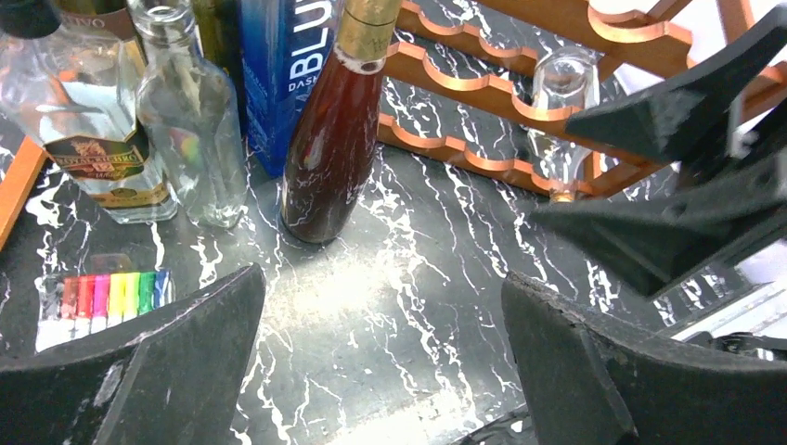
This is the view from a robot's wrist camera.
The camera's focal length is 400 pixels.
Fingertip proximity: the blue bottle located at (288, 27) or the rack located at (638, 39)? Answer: the blue bottle
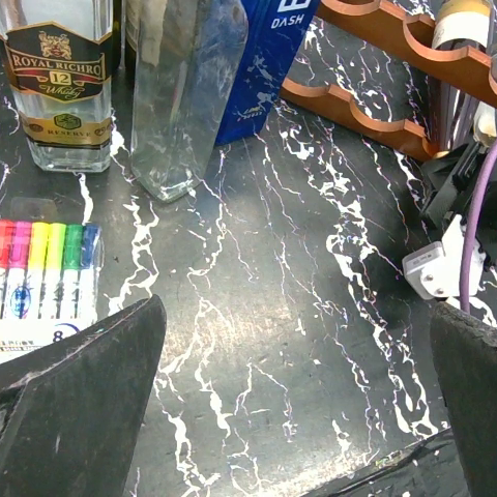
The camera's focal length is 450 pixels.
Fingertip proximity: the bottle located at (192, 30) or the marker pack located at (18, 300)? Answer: the bottle
